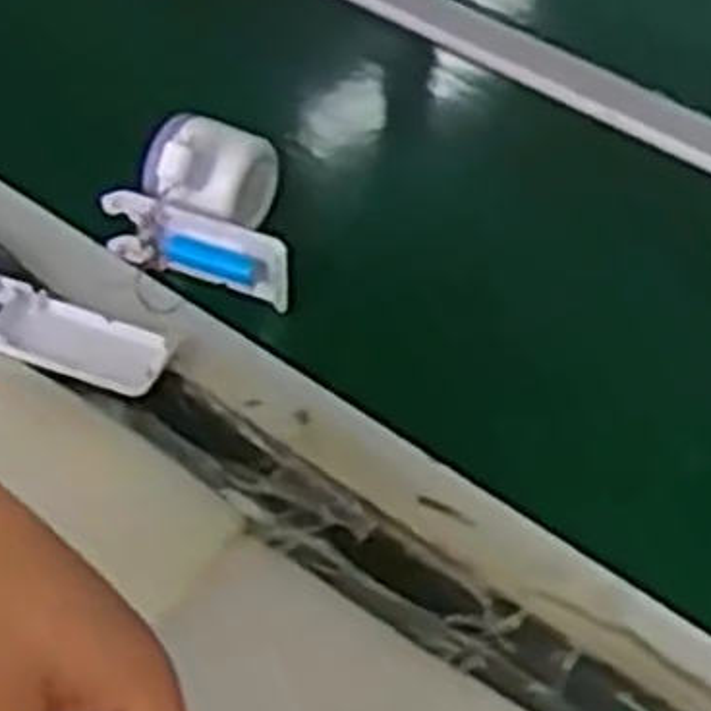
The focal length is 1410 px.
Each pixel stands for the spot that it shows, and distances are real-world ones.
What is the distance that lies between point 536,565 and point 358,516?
8.1cm

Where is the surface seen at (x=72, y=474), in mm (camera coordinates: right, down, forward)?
(-122, 51, 618)

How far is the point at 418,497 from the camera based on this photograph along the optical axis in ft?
2.08

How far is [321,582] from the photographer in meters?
0.59

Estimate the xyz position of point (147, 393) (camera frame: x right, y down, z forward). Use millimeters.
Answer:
(-97, 18, 667)

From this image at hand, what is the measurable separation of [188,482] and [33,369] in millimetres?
105

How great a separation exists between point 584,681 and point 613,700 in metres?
0.01

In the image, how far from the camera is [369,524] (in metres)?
0.62

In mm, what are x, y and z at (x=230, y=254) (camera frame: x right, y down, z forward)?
(-64, -52, 726)

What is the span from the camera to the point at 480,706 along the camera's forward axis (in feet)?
1.82

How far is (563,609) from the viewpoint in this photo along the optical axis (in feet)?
1.94

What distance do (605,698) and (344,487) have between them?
0.15 m

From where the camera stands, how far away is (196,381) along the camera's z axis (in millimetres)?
672

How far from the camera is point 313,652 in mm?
558

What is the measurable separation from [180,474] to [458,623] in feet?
0.46

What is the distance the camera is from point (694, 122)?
88.1cm

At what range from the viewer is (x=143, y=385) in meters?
0.67

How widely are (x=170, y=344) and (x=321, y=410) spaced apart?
0.266ft
